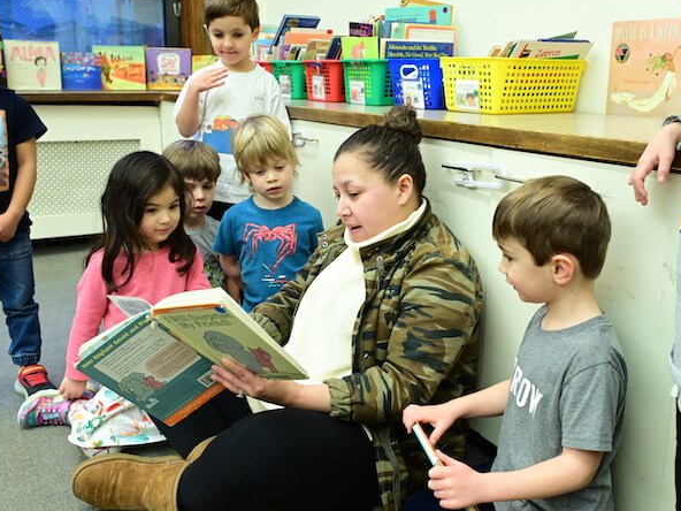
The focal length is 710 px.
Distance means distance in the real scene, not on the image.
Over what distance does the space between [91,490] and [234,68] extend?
127 cm

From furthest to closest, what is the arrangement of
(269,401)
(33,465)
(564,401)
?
(33,465) > (269,401) > (564,401)

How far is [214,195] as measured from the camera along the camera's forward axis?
213cm

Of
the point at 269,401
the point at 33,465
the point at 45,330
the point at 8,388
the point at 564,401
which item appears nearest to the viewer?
the point at 564,401

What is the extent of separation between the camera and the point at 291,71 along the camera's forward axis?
8.36 ft

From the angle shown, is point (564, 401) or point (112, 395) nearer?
point (564, 401)

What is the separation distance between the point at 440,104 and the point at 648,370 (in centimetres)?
102

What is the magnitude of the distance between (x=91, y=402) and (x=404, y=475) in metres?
0.80

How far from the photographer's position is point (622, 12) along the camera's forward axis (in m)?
1.71

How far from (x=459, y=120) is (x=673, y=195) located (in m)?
0.59

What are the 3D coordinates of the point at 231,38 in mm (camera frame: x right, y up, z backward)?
(-319, 637, -2068)

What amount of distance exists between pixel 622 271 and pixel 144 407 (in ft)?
3.03

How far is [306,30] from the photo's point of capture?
2.65 metres

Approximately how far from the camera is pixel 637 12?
5.46 ft

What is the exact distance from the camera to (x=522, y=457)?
3.72 ft

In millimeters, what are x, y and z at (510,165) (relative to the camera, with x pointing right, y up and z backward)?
(329, 175, -1352)

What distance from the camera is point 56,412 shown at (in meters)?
1.85

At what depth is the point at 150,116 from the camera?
3511 millimetres

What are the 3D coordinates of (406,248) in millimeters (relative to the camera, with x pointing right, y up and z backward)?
(129, 15, -1371)

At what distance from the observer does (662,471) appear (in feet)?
3.69

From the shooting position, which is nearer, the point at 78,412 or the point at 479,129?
the point at 479,129

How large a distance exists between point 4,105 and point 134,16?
2201 millimetres

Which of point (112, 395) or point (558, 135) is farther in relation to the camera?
point (112, 395)
